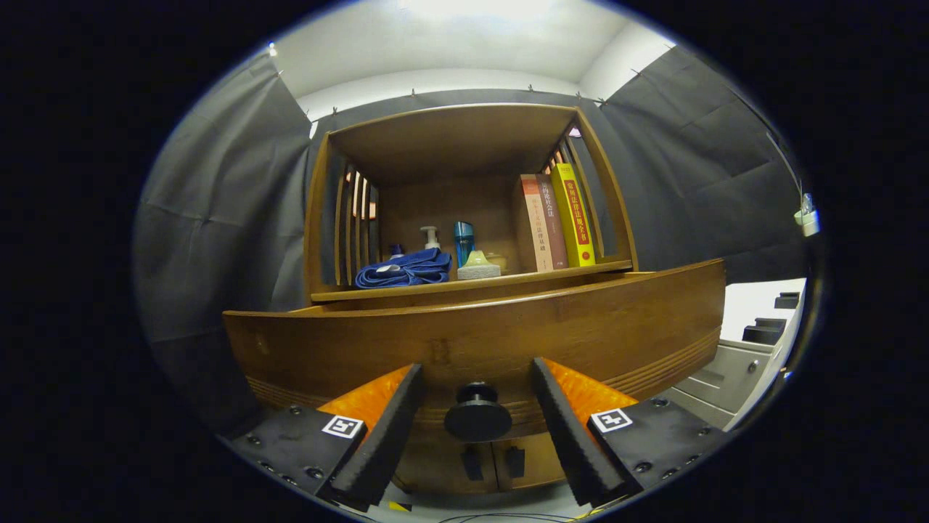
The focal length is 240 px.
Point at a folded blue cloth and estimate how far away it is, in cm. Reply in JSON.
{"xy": [403, 269], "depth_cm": 50.0}
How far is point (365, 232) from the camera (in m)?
0.663
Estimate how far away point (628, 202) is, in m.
1.040
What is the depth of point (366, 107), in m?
1.122
